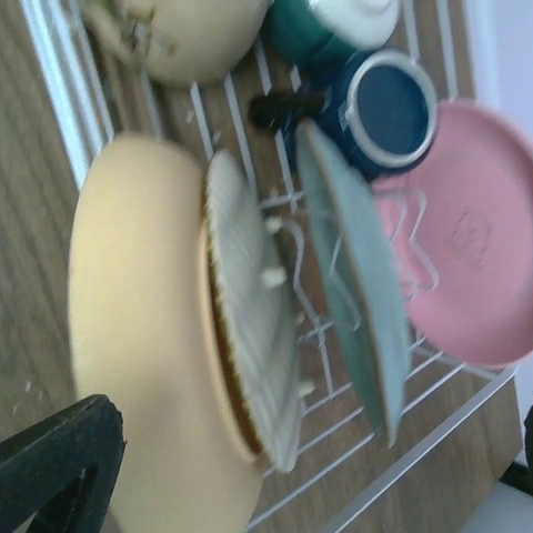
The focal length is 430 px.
forward gap from fingertips along the gripper's axis to the pink plate near x=485, y=250 - 23 centimeters.
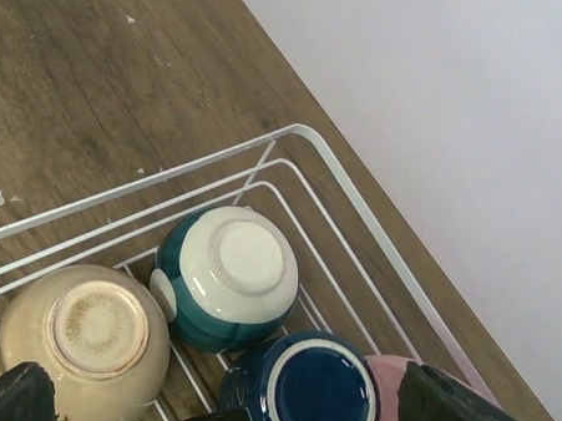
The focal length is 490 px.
forward gap from fingertips along the gripper's axis to the dark blue mug - 14 centimeters.
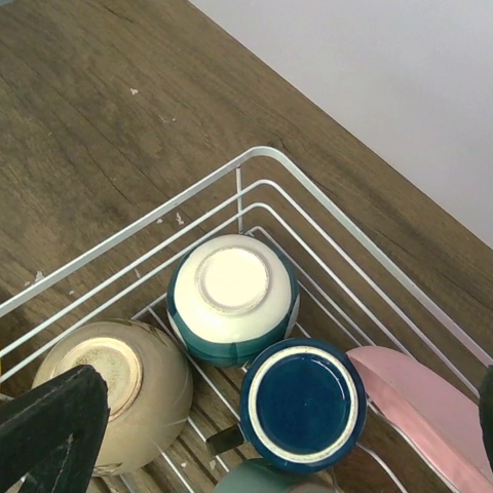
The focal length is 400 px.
forward gap from fingertips along the gripper's axis to the white-and-blue bowl near x=232, y=298 - 19 centimeters.
